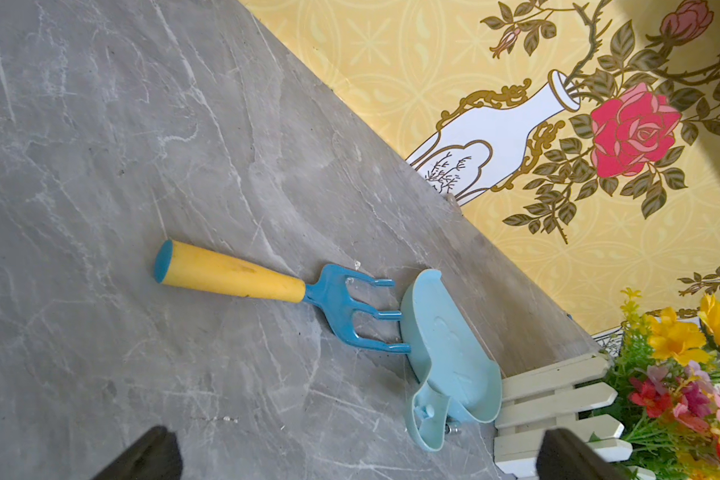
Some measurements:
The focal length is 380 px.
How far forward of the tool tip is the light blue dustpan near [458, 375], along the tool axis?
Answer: Still 22.8 cm.
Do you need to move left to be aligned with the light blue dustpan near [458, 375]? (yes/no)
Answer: No
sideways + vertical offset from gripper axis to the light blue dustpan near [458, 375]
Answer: Move the gripper 10.9 cm right and 21.3 cm down.
